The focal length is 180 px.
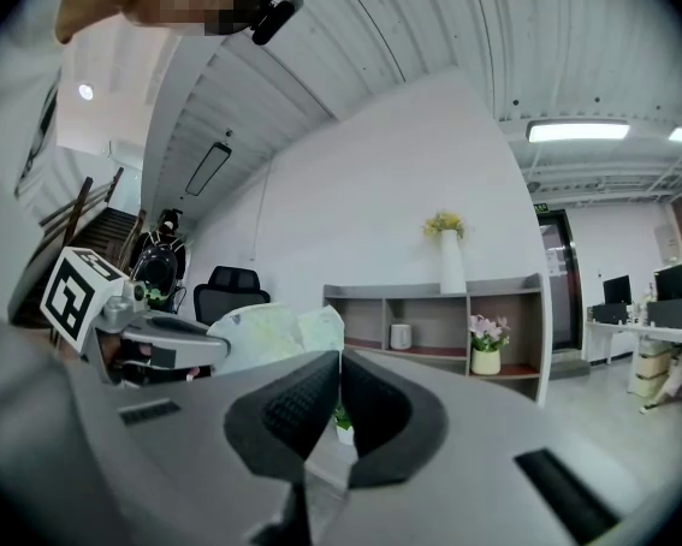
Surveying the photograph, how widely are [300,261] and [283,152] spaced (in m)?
1.359

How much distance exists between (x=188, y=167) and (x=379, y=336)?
9.988ft

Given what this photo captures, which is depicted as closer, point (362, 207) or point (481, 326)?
point (481, 326)

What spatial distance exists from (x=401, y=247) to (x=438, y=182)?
0.374 m

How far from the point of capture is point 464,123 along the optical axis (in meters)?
0.695

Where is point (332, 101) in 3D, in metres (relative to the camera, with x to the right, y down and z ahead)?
(-0.057, -1.309, 1.056)

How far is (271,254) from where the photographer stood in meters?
1.403

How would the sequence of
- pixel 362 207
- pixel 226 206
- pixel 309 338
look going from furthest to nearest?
1. pixel 226 206
2. pixel 362 207
3. pixel 309 338

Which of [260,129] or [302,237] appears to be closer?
[302,237]

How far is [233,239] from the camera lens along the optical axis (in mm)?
1900

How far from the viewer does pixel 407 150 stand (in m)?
0.873

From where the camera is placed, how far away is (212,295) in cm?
105.1

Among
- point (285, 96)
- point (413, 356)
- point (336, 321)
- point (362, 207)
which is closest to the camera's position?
point (336, 321)

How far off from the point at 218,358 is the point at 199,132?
2468 mm

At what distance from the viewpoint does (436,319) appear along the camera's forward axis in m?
0.697

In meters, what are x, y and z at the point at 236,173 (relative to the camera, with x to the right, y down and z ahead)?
(-1.445, -1.354, 2.079)

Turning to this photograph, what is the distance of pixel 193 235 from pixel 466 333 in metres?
4.994

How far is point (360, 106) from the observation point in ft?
3.796

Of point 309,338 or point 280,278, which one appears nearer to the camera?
point 309,338

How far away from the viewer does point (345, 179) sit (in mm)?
1092

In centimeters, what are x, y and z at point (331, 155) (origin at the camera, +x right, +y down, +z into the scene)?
(-7.0, -88.5, 121.3)

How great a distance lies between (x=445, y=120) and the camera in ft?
2.489

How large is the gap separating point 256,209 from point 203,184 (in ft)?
2.939
